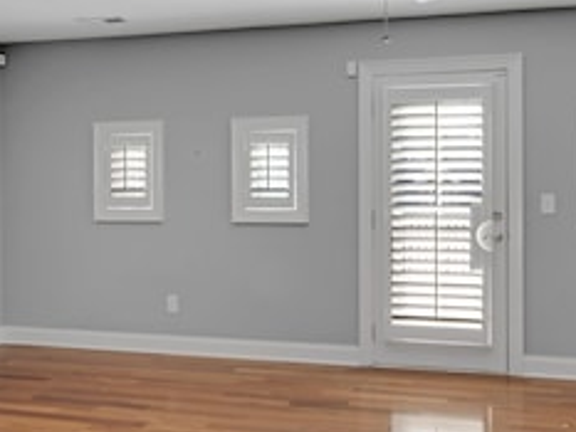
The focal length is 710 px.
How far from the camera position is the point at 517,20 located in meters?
4.61

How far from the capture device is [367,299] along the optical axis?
196 inches

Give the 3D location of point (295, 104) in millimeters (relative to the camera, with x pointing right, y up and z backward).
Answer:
(73, 806, -5156)

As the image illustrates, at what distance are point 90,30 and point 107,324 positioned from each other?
88.2 inches

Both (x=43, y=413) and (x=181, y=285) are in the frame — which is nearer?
(x=43, y=413)

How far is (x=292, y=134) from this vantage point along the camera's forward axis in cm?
516

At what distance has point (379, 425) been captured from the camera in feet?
12.2

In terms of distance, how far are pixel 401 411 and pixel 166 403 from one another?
4.46 feet

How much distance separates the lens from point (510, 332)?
4.67 meters

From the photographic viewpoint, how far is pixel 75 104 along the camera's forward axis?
18.9 ft

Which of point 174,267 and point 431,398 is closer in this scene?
point 431,398

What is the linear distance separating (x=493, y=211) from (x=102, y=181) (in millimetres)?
2995

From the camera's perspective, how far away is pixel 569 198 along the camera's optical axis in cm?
453

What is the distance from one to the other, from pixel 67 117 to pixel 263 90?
1.64 m

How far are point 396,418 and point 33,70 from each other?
3990mm

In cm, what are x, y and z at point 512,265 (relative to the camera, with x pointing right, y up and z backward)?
(151, -33, -464)

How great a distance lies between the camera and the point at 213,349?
5.40m

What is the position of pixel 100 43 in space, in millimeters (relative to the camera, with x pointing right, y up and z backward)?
(-1438, 1351, -5679)

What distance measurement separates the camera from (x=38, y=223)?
5883 millimetres

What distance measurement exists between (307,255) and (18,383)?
6.75 ft

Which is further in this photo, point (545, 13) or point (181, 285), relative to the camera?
point (181, 285)
